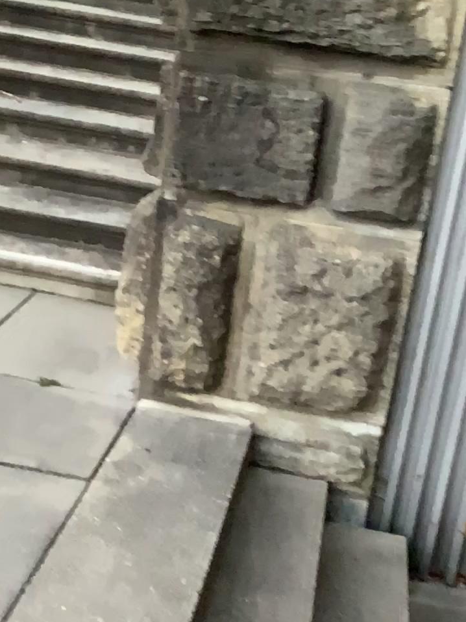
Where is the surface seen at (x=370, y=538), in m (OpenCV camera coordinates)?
(0.46, 0.76, 3.45)

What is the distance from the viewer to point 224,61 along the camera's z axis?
3.12 meters

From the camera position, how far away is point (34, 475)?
2.95m

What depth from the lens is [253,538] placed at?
3.06 m

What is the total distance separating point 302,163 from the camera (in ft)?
10.4

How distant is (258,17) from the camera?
3036 mm

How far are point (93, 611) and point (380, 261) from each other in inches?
55.4

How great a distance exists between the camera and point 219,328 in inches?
132

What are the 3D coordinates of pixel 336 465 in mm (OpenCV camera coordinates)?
(352, 524, 3502)

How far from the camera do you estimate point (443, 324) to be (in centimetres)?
338

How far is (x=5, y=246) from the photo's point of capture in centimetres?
459

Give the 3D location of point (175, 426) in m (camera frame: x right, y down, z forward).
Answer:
(-0.19, 0.38, 3.38)

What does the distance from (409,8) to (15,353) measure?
1.82 metres

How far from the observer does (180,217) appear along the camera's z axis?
330cm
